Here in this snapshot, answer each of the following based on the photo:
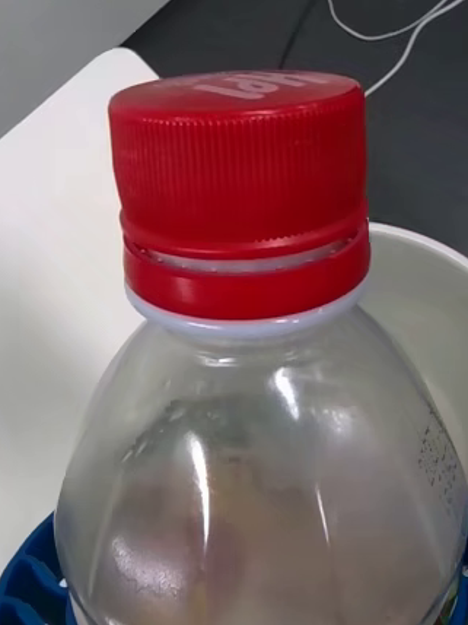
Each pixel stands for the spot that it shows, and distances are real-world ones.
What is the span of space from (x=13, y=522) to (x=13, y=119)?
1.461 m

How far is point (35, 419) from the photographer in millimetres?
591

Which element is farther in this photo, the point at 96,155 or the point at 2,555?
the point at 96,155

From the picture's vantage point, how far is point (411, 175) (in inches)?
51.42

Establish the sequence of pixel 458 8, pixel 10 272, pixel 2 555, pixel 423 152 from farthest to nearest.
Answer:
pixel 458 8 > pixel 423 152 > pixel 10 272 > pixel 2 555

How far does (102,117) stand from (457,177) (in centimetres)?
88.7

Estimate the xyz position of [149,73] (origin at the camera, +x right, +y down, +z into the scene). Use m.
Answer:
(-0.100, -0.284, 0.679)

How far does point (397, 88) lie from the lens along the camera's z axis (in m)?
1.395

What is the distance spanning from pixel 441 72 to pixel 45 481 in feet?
4.265

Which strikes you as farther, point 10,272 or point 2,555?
point 10,272

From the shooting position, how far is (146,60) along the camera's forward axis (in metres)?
1.731

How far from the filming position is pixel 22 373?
2.011 ft

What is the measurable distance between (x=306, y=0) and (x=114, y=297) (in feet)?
4.486

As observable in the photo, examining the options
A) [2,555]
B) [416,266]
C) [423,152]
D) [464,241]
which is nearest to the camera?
[416,266]

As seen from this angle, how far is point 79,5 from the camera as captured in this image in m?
1.586

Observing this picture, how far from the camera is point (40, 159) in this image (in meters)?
0.694

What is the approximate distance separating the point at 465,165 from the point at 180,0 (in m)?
1.071

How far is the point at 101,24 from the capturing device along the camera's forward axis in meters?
1.674

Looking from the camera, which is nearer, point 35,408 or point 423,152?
point 35,408

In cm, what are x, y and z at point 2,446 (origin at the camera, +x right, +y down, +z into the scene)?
(-23.2, 13.4, 59.3)

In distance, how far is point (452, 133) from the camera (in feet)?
4.276

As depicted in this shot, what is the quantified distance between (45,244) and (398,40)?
47.21 inches

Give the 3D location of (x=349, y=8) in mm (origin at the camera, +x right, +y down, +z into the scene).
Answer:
(318, -843, 1535)
